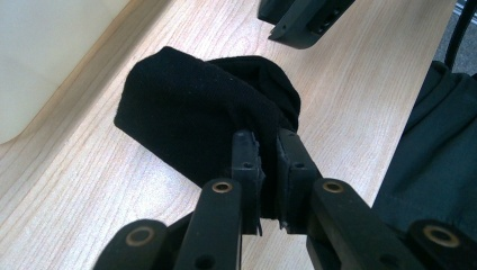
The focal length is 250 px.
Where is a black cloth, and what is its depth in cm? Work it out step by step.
Position in the image: (192, 99)
Opposite edges: (130, 73), (275, 143)
Apparent size = sqrt((275 - 130)**2 + (143 - 73)**2) = 161 px
Actual size ~ 5.9 cm
Depth = focal length * actual size / apparent size = 250 * 5.9 / 161 = 9.2 cm
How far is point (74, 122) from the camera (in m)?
0.16
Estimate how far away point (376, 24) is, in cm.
19.0
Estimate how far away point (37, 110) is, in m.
0.15
